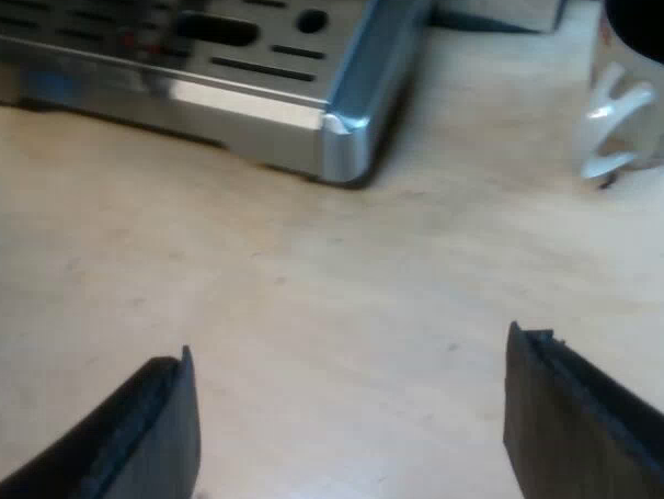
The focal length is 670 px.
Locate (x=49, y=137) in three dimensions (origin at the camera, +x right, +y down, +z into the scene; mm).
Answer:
(-207, -82, 499)

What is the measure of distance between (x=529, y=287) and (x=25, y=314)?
0.311m

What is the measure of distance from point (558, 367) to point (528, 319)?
278mm

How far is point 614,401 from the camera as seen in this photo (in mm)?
88

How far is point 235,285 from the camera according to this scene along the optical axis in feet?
1.350

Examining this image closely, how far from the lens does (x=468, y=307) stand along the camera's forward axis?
37.6 cm

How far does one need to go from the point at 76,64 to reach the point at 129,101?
0.043m

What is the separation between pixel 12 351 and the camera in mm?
419

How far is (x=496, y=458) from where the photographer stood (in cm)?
33.5

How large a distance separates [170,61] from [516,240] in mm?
240

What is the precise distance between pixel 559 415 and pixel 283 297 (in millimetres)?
310

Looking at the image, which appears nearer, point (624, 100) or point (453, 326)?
point (624, 100)

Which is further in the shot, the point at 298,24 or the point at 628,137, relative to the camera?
the point at 298,24

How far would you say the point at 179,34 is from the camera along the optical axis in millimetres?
441

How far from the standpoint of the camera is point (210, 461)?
1.189 feet

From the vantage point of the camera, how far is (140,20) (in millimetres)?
449

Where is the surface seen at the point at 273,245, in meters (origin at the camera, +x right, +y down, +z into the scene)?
(-0.037, -0.003, 0.420)

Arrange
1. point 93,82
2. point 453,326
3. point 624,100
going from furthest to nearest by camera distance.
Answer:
1. point 93,82
2. point 453,326
3. point 624,100

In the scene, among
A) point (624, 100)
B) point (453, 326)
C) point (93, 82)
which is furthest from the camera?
point (93, 82)

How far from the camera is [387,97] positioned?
40.3cm

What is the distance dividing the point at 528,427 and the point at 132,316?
1.125 feet

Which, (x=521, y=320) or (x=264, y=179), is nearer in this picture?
(x=521, y=320)

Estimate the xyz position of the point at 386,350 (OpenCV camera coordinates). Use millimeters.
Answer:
(30, 56, 373)
